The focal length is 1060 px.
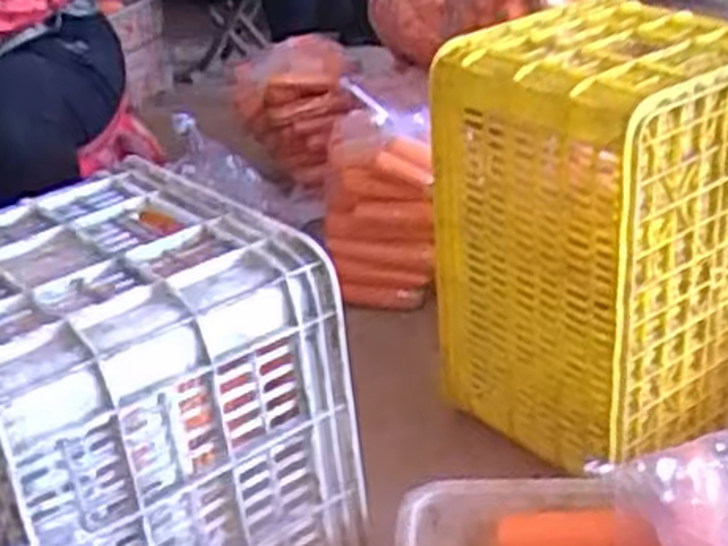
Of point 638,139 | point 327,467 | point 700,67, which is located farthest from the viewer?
point 700,67

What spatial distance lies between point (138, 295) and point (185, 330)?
0.172 ft

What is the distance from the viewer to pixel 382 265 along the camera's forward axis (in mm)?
1706

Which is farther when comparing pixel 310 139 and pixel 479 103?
pixel 310 139

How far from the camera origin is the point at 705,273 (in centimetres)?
123.4

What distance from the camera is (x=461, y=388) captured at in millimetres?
1475

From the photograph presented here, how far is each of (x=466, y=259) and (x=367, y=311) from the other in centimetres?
42.8

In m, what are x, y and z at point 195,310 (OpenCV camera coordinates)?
(-0.124, 0.027, 0.777)

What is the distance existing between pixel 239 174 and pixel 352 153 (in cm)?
18.6

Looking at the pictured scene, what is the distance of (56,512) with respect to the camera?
2.407 ft

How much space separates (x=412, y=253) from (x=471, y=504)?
0.806 m

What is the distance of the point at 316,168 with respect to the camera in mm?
2103

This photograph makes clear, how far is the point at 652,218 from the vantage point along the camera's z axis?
1135 millimetres

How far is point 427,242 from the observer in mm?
1669

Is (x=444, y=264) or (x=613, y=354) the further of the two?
(x=444, y=264)

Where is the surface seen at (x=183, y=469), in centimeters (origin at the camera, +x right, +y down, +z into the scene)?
(-13.3, 14.5, 78.6)

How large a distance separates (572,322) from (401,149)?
447 mm

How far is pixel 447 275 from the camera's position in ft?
4.546

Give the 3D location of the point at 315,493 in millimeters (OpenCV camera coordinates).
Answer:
(-40, 180, 869)

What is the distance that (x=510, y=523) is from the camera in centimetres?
89.9

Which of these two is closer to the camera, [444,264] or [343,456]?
[343,456]

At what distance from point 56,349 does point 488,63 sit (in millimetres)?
678

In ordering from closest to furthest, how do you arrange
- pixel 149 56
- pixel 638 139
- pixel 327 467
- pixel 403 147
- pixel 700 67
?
1. pixel 327 467
2. pixel 638 139
3. pixel 700 67
4. pixel 403 147
5. pixel 149 56
